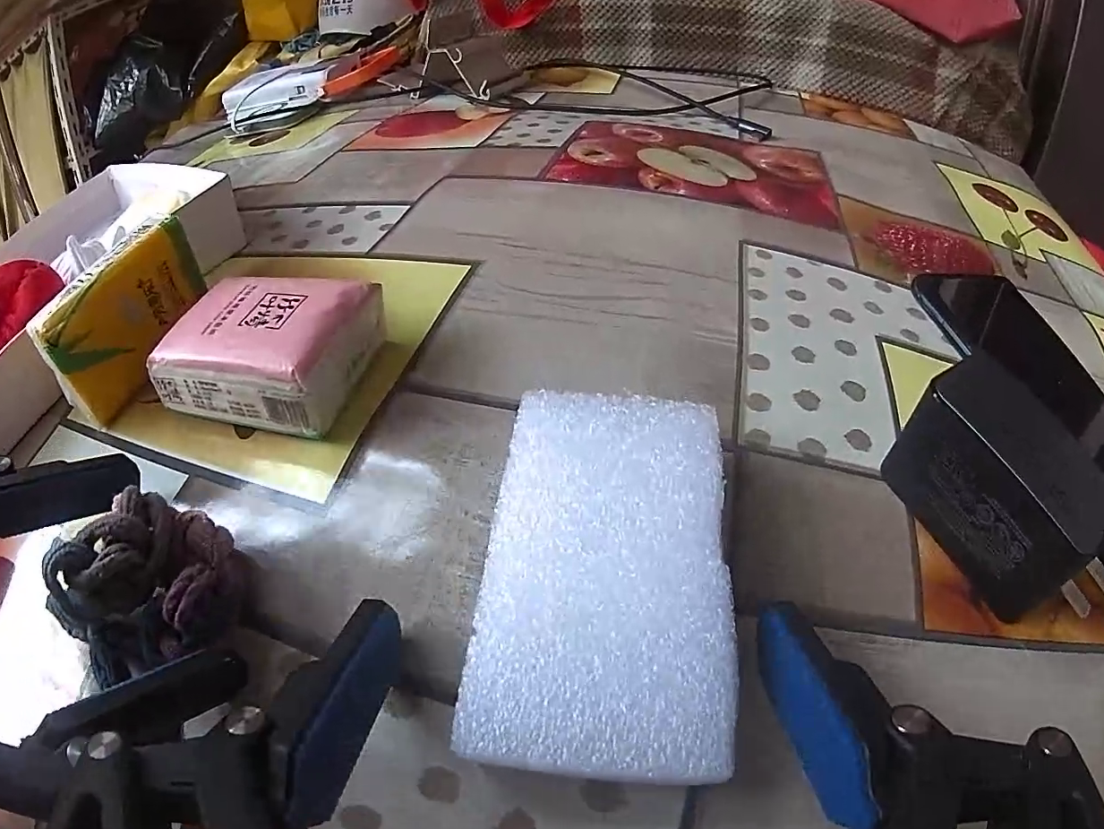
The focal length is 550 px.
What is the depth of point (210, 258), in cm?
21.5
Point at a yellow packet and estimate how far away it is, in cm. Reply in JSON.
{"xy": [159, 291], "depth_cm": 15.8}
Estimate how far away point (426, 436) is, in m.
0.15
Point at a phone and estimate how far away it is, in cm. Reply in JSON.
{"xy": [979, 312], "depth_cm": 18.7}
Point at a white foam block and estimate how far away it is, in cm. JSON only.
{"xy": [602, 660], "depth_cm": 9.5}
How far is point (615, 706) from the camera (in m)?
0.09
